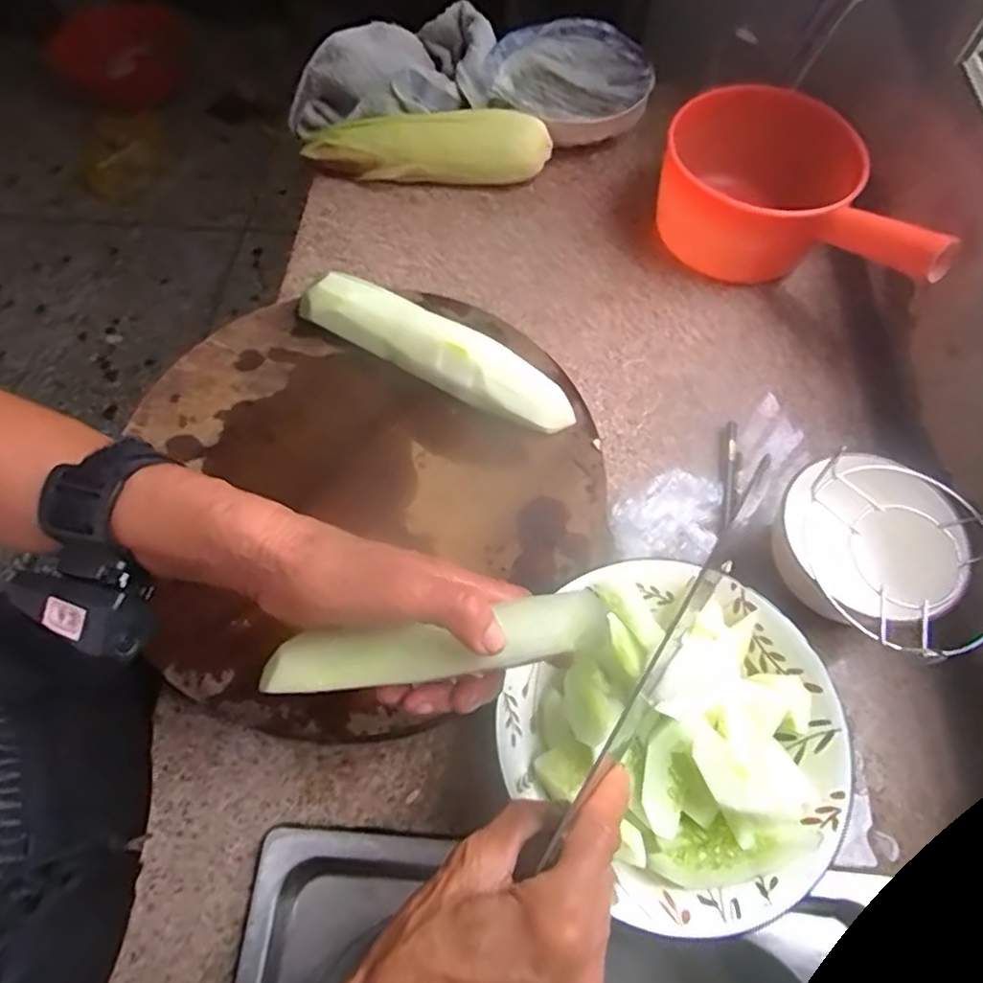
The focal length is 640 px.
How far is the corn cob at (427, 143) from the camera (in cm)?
65.5
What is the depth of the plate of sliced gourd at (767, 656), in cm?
38.0
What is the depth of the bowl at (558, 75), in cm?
69.8
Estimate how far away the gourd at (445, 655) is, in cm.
29.9
